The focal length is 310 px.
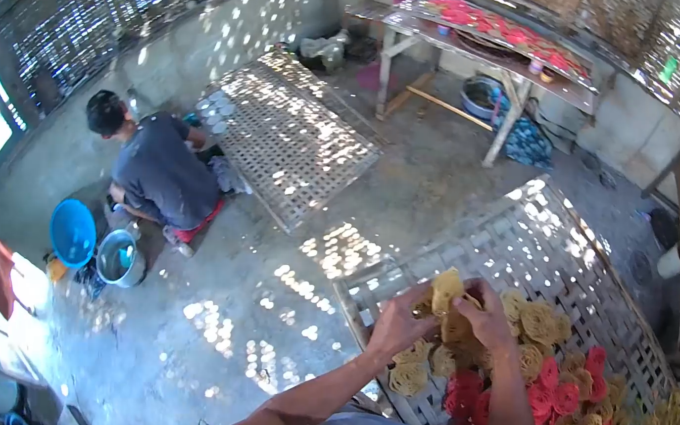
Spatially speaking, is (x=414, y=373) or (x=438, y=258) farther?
(x=438, y=258)

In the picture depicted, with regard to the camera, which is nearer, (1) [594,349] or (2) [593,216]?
(1) [594,349]

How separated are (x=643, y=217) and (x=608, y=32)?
4.054 ft

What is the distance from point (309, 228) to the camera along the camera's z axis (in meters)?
1.565

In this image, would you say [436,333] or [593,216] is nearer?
[436,333]

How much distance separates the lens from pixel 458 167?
64.98 inches

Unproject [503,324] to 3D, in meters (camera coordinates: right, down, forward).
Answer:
(0.244, 0.181, 0.398)

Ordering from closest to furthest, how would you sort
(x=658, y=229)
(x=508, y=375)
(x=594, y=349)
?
(x=508, y=375) → (x=594, y=349) → (x=658, y=229)

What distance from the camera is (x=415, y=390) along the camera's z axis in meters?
0.443

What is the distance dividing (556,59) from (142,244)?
2.280 metres

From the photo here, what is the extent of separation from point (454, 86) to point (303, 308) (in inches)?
67.04

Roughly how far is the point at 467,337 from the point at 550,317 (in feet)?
0.595

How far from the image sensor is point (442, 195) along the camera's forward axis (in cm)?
159.3

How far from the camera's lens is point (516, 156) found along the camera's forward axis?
1.652 metres

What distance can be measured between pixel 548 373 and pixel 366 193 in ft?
4.383

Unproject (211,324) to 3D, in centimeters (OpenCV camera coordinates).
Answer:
(-62.2, 53.7, 128.5)

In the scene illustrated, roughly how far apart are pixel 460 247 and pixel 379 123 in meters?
1.378

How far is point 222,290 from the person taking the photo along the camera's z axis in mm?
1402

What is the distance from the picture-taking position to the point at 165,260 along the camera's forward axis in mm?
1435

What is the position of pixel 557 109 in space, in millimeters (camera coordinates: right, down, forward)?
(1473, -688, 1595)

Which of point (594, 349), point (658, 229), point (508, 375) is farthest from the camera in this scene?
point (658, 229)

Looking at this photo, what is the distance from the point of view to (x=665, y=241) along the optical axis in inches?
42.23

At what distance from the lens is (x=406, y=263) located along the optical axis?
559mm
